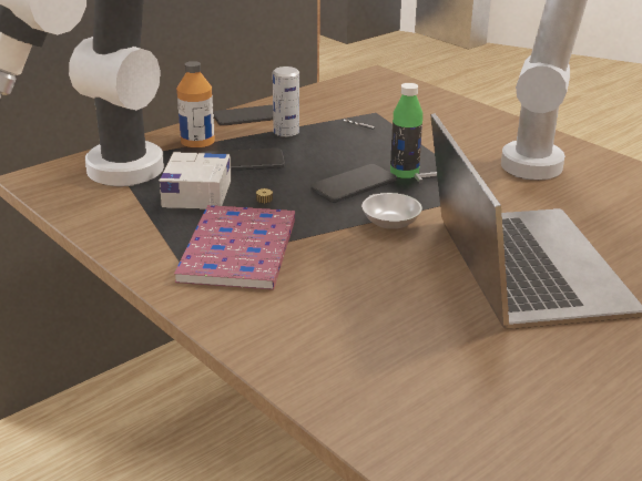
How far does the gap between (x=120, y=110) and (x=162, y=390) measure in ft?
3.020

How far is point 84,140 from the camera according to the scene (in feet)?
6.561

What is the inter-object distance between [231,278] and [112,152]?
42.9 cm

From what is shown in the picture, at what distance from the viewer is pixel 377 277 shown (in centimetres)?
134.5

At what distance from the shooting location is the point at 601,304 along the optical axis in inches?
49.86

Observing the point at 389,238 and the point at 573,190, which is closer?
the point at 389,238

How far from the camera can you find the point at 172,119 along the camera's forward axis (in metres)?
2.137

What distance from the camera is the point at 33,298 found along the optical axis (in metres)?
2.074

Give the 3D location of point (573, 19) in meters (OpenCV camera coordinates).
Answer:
(0.430, -0.376, 1.504)

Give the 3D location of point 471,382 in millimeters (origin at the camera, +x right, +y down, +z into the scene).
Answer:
(192, 182, 1131)

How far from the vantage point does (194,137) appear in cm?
173.9

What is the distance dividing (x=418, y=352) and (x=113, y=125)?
2.359ft

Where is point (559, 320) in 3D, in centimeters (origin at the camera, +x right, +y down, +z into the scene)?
(33.3, 11.2, 123.7)

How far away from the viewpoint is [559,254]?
4.546ft

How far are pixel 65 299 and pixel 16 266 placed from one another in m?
0.170

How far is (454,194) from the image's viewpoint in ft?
4.436

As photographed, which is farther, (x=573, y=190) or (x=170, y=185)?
(x=573, y=190)

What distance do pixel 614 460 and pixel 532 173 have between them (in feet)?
2.370

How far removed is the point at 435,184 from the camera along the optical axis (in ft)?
5.309

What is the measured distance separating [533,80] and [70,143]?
40.40 inches
